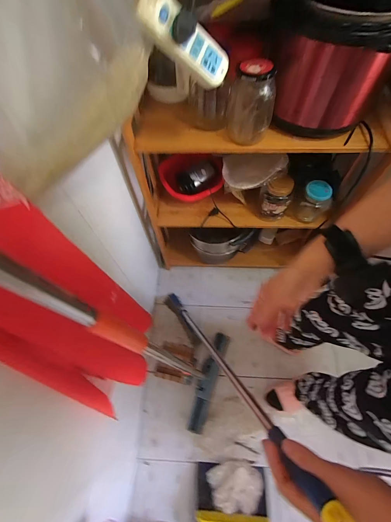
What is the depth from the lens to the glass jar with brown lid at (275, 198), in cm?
82.7
